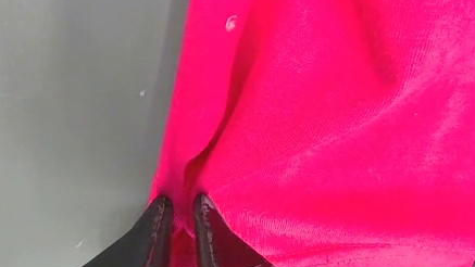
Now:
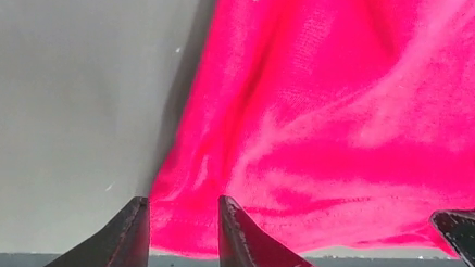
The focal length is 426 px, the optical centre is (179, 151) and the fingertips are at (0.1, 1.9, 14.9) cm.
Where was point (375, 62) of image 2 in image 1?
[377, 100]
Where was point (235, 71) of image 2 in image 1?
[206, 110]
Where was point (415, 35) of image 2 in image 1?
[427, 68]
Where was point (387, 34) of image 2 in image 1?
[389, 68]
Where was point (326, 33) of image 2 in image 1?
[313, 66]
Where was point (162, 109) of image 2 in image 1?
[130, 159]
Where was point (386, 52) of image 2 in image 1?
[387, 91]
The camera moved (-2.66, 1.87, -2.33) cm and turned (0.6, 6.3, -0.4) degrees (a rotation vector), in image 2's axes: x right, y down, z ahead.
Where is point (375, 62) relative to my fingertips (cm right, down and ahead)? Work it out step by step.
Same point in image 1: (377, 100)
Lens distortion: small
Without the rotation = (377, 100) rotated by (-0.6, -6.3, 0.4) degrees = (323, 108)
Disparity in x = 323 - 375 = -52 px
Pixels from centre = 323 - 179 = 144 px
Depth = (focal length · move right - pixels from centre · move ahead) / disparity = (426 · (-2.66) - 144 · (-2.33)) / (-52) = (-1133.16 - (-335.52)) / (-52) = -797.64 / (-52) = 15.3 cm
Right of the camera = (x - centre x) · depth / focal length = (375 - 179) · 15.3 / 426 = 7.0 cm
Down from the camera = (y - centre y) · depth / focal length = (62 - 151) · 15.3 / 426 = -3.2 cm
From the fingertips = (right, down, depth) - fingertips = (7.0, -3.2, 15.3) - (0.1, 1.9, 14.9) = (6.9, -5.1, 0.4) cm
Between the fingers? no
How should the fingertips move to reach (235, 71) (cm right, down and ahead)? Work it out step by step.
Same point in image 1: (206, 110)
Lens distortion: small
Without the rotation = (206, 110) rotated by (-0.6, -6.3, 0.4) degrees = (159, 115)
Disparity in x = 159 - 235 = -76 px
Pixels from centre = 159 - 179 = -20 px
Depth = (focal length · move right - pixels from centre · move ahead) / disparity = (426 · (-2.66) - (-20) · (-2.33)) / (-76) = (-1133.16 - 46.6) / (-76) = -1179.76 / (-76) = 15.5 cm
Right of the camera = (x - centre x) · depth / focal length = (235 - 179) · 15.5 / 426 = 2.0 cm
Down from the camera = (y - centre y) · depth / focal length = (71 - 151) · 15.5 / 426 = -2.9 cm
From the fingertips = (right, down, depth) - fingertips = (2.0, -2.9, 15.5) - (0.1, 1.9, 14.9) = (1.9, -4.8, 0.6) cm
Between the fingers? no
